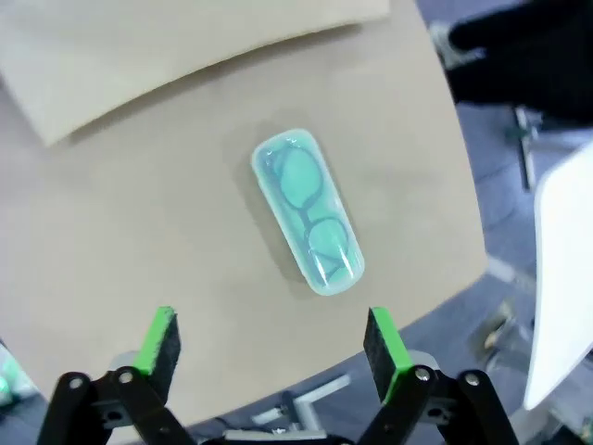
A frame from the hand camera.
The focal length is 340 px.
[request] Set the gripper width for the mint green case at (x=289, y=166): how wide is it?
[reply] The mint green case at (x=289, y=166) is approximately 6.1 cm in width.
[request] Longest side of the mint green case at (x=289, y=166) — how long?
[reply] Lengthwise, the mint green case at (x=289, y=166) comes in at around 15.8 cm.
